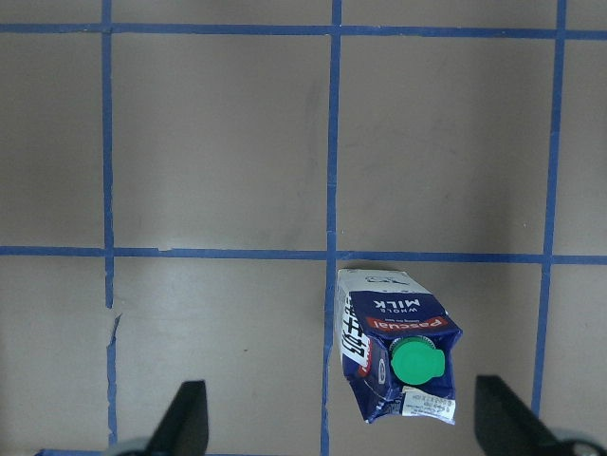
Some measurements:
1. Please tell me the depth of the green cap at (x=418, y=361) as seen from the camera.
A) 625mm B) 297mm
B
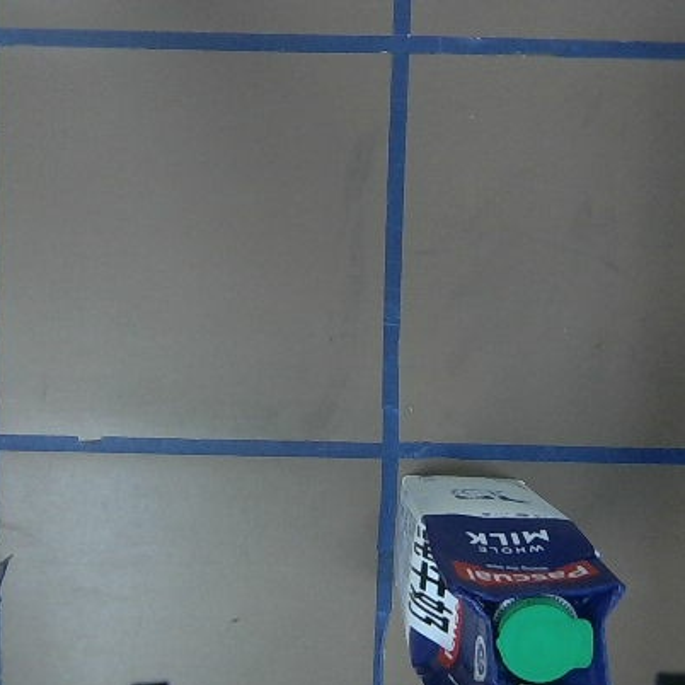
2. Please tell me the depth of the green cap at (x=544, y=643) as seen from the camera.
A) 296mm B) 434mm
A
